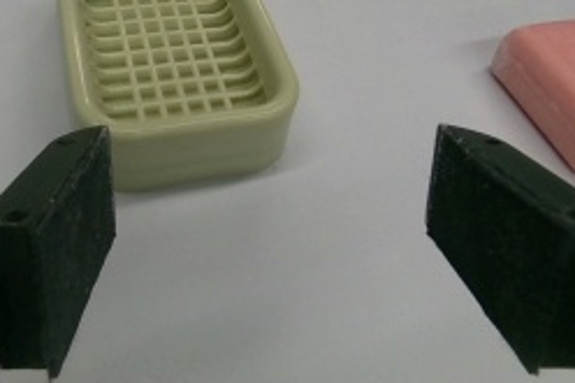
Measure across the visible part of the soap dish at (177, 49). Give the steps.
Actual size: about 8.4 cm
Opposite edges: (68, 69), (280, 39)
Size in the image = sqrt((280 - 68)^2 + (69 - 39)^2) = 214 px
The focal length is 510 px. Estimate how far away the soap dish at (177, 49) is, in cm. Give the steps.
Distance = focal length * actual size / size in the image = 510 * 8.4 / 214 = 20.0 cm
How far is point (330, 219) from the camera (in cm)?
19.5
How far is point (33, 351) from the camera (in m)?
0.071
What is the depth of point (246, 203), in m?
0.194
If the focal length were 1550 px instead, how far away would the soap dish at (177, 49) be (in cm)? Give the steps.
Distance = focal length * actual size / size in the image = 1550 * 8.4 / 214 = 60.8 cm
